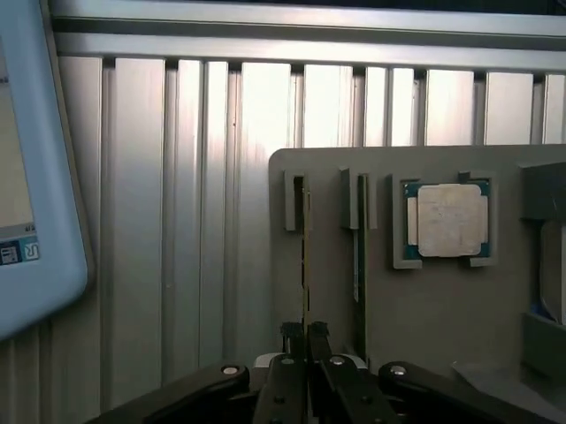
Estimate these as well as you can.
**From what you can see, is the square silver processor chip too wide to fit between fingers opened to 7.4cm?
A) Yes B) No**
B)

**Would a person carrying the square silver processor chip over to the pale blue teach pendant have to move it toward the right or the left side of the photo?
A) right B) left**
B)

